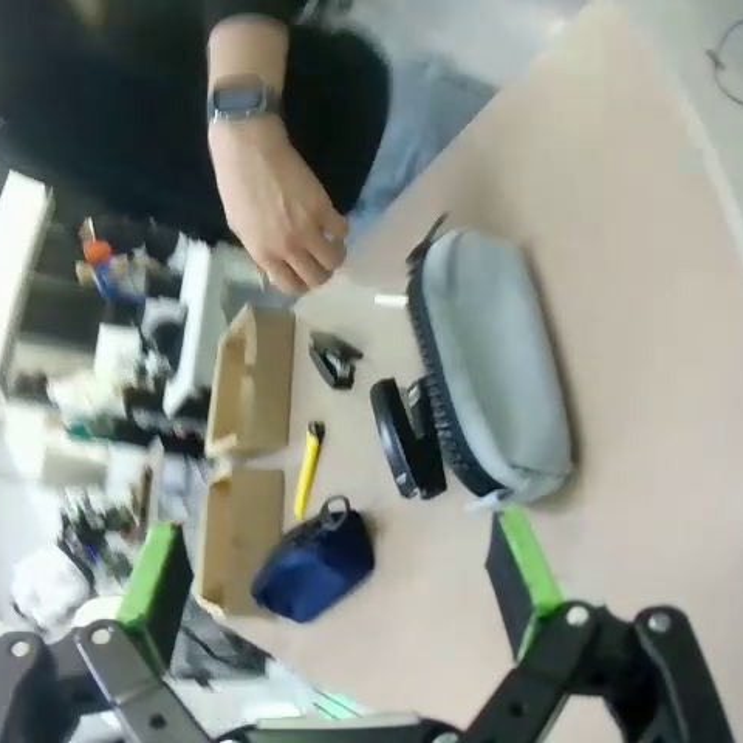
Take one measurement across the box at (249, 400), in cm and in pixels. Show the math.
Actual size ≈ 24.4 cm
Endpoints: (246, 453), (255, 306)
Size in pixels = sqrt((255 - 246)^2 + (453 - 306)^2) = 147 px
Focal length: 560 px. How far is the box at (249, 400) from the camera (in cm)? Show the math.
Depth = focal length * actual size / size in pixels = 560 * 24.4 / 147 = 93.0 cm
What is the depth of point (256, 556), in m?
0.82
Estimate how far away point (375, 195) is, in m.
0.73
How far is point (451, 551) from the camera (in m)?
0.46
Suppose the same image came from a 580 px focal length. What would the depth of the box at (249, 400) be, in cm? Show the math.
Depth = focal length * actual size / size in pixels = 580 * 24.4 / 147 = 96.3 cm
